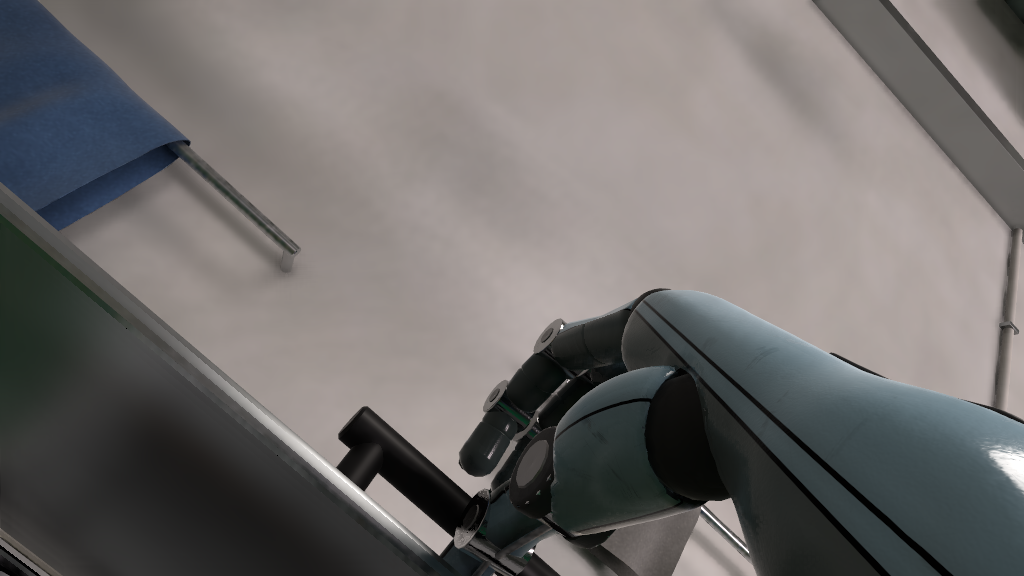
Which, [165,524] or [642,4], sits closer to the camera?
[165,524]

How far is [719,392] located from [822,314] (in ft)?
3.995

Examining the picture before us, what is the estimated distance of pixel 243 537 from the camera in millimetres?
144

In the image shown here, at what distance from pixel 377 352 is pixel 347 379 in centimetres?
5.1

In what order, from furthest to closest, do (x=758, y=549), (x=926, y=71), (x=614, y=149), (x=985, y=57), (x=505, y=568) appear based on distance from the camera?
(x=985, y=57)
(x=926, y=71)
(x=614, y=149)
(x=505, y=568)
(x=758, y=549)

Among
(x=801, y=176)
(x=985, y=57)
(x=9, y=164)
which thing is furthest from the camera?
(x=985, y=57)

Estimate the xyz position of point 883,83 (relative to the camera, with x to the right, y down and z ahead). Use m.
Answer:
(1.129, -0.621, 1.616)

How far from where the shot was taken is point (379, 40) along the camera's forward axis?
33.68 inches

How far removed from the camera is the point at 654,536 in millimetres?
689

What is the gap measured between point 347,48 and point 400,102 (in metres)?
0.113

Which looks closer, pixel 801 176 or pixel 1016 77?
pixel 801 176

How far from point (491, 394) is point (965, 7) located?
294.5 centimetres

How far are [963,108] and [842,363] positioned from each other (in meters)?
2.001

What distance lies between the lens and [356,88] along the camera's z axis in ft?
2.656

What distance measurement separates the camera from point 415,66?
87.1cm

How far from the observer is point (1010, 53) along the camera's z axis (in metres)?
2.240

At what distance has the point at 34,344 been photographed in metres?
0.129

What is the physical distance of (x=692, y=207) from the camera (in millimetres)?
1061

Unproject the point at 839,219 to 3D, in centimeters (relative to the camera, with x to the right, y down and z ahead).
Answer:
(78.7, -16.5, 127.9)

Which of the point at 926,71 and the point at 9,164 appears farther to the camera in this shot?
the point at 926,71

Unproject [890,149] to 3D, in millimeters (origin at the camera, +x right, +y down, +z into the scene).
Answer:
(1070, -391, 1504)

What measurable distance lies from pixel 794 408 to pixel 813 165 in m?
1.447

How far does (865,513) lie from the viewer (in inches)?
2.27
